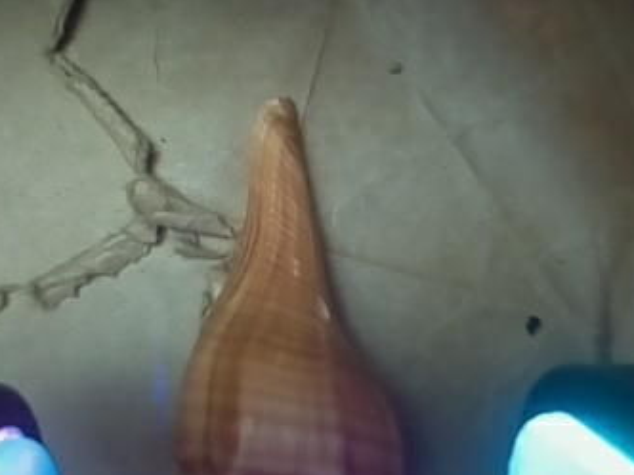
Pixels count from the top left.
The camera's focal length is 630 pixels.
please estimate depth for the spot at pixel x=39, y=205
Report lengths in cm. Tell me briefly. The spot at pixel x=39, y=205 sits 10.9 cm from the camera.
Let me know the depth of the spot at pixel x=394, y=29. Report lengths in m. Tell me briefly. Measured from the camera, the spot at pixel x=394, y=29 is 0.118 m away.
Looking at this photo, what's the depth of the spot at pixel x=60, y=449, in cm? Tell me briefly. The distance between the lens and the spot at pixel x=60, y=449 is 10.5 cm.
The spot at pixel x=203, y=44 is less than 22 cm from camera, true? Yes.
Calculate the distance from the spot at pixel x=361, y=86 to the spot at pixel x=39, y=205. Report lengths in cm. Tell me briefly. Straight-line distance, the spot at pixel x=361, y=86 to the spot at pixel x=39, y=205: 6.3 cm.
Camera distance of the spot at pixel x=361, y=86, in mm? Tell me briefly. The estimated depth of the spot at pixel x=361, y=86 from the camera is 117 mm.
